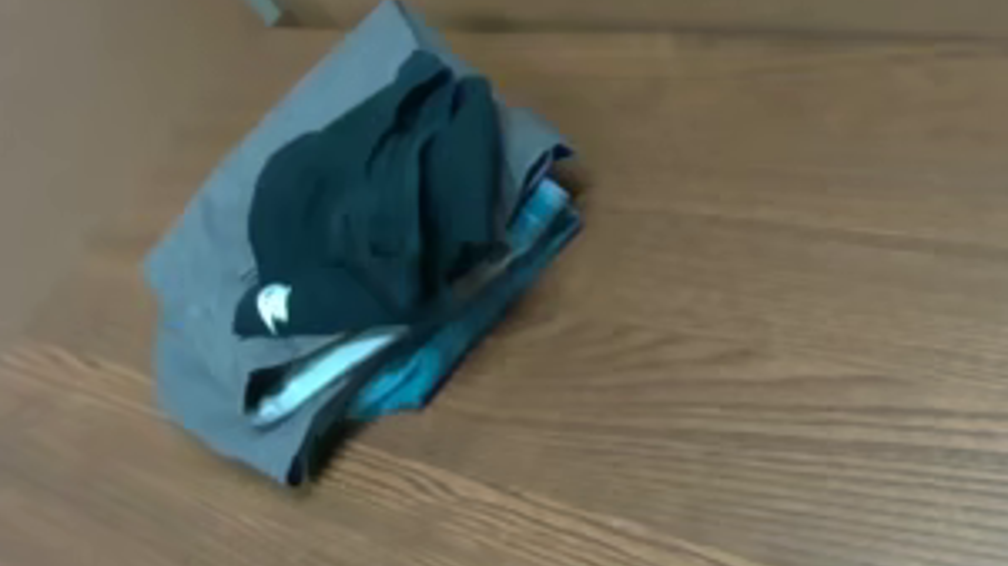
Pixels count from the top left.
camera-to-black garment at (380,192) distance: 65.7 cm
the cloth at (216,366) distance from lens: 69.0 cm
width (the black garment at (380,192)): 20.2 cm
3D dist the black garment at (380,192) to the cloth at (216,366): 15.8 cm
